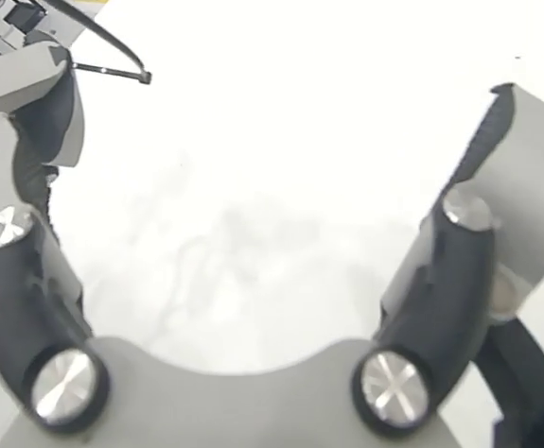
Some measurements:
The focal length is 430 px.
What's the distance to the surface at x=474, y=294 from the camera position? 7.8 cm.
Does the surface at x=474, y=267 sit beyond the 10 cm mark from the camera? No.
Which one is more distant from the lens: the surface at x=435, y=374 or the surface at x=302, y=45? The surface at x=302, y=45.
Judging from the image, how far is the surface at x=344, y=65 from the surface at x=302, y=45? 5.2 cm.
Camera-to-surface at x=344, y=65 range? 33.1 cm.
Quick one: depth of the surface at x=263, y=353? 30.6 cm.
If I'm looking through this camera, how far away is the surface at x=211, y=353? 32.2 cm.
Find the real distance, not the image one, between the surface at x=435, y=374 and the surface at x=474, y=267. 1.9 cm.
